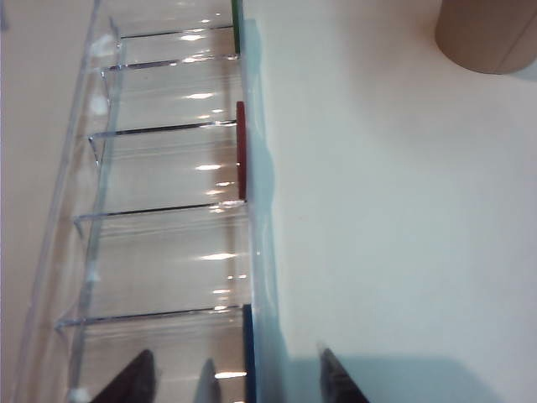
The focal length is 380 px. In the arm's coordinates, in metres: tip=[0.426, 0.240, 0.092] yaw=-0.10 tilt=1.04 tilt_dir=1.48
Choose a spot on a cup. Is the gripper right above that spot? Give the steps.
Cup: pixel (487, 34)
Where the gripper would land: (250, 365)
Gap right in the picture ≈ 0.105 m
Gap up in the picture ≈ 0.143 m
Picture right, in the arm's axes = (cos(yaw), sin(yaw)) = (cos(-0.10), sin(-0.10)) = (0.995, -0.100)
Picture up, in the arm's axes = (-sin(yaw), cos(yaw)) = (0.100, 0.995)
Move = gap right × picture right + gap up × picture up = 0.105 × (0.995, -0.100) + 0.143 × (0.100, 0.995) = (0.119, 0.132) m
Target = tip + move = (0.426, 0.240) + (0.119, 0.132) = (0.545, 0.372) m
Length of the move = √(0.119² + 0.132²) = 0.178 m
Lined up (within 0.02 m)? 0.178 ≥ 0.02, so no
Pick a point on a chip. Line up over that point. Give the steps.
Chip: pixel (249, 353)
Where the gripper would land: (250, 365)
Gap right in the picture ≈ 0.000 m
Gap up in the picture ≈ 0.004 m
Picture right, in the arm's axes = (cos(yaw), sin(yaw)) = (cos(-0.10), sin(-0.10)) = (0.995, -0.100)
Picture up, in the arm's axes = (-sin(yaw), cos(yaw)) = (0.100, 0.995)
Move = gap right × picture right + gap up × picture up = 0.000 × (0.995, -0.100) + 0.004 × (0.100, 0.995) = (0.000, 0.004) m
Target = tip + move = (0.426, 0.240) + (0.000, 0.004) = (0.426, 0.244) m
Length of the move = √(0.000² + 0.004²) = 0.004 m
Lined up to begin with (within 0.02 m)? 0.004 < 0.02, so yes
